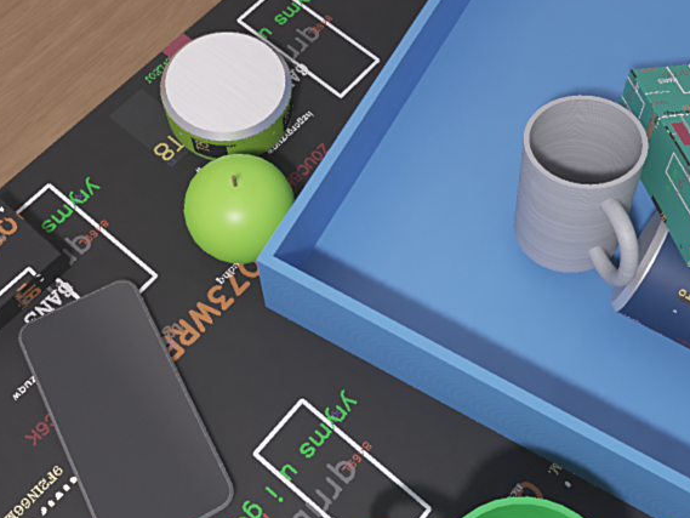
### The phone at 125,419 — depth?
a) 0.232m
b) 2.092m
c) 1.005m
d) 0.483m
d)

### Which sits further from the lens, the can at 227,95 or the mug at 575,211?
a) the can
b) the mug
a)

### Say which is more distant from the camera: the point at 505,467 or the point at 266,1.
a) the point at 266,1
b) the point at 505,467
a)

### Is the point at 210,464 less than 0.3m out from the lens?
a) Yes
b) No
b)

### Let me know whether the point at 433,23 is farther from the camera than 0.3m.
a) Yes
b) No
a)

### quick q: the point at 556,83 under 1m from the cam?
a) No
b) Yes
b)

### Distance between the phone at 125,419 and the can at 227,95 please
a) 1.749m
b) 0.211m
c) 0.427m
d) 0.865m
b)

